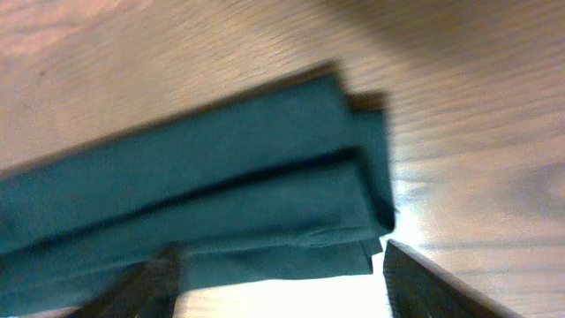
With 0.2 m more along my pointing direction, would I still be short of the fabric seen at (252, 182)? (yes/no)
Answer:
No.
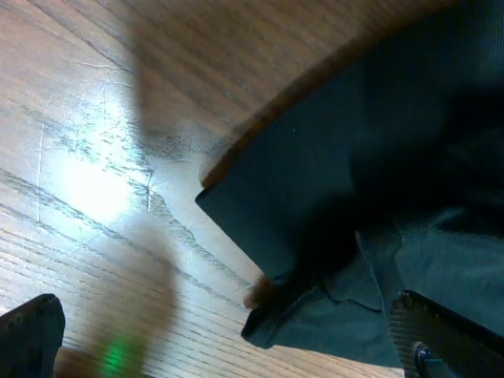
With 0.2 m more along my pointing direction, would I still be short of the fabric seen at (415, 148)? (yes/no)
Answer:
No.
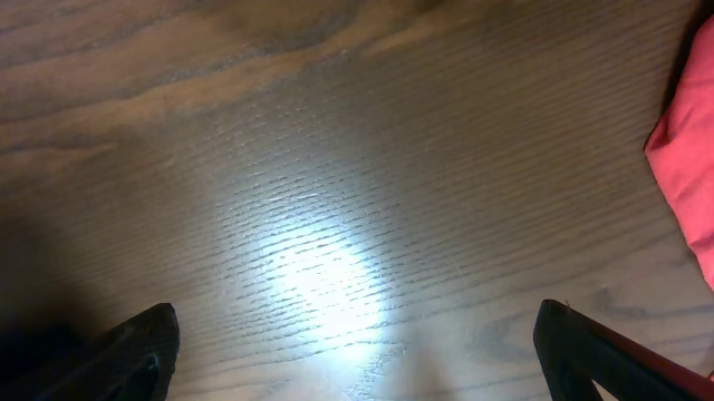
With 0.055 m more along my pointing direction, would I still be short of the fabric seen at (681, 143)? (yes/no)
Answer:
Yes.
